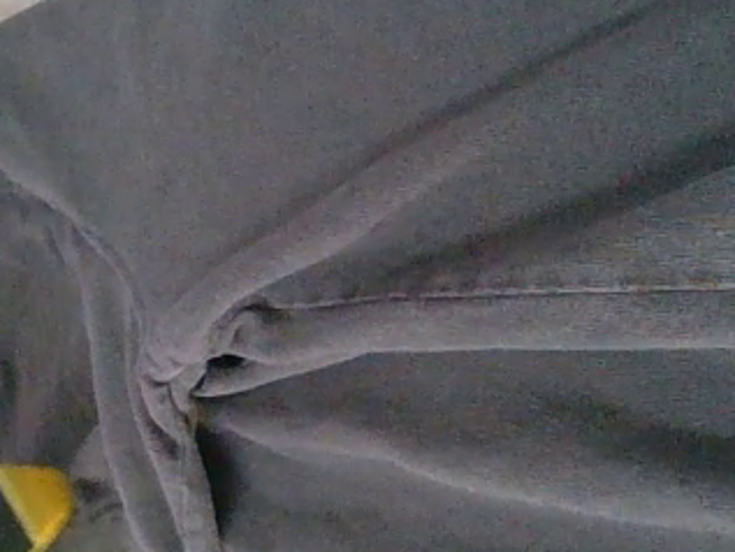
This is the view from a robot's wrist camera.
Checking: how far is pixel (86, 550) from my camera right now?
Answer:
0.374m
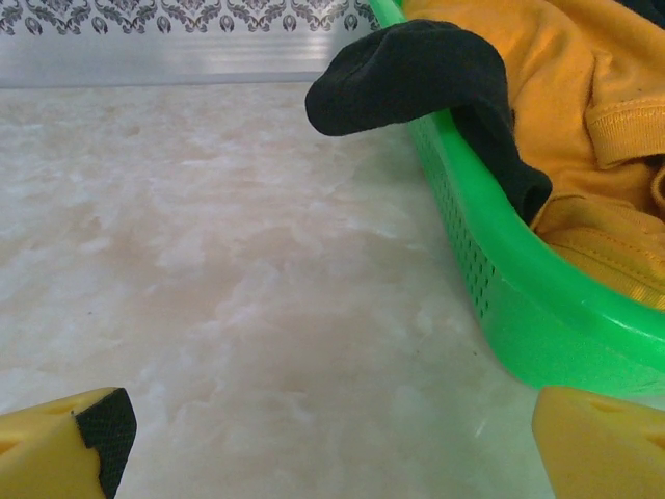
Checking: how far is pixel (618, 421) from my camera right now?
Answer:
0.072m
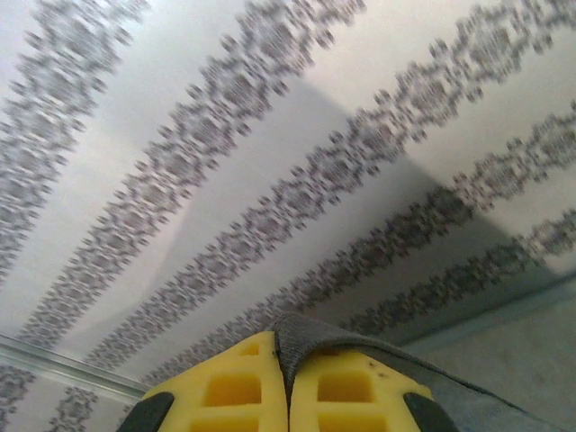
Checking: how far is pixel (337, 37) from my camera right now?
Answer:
0.301m
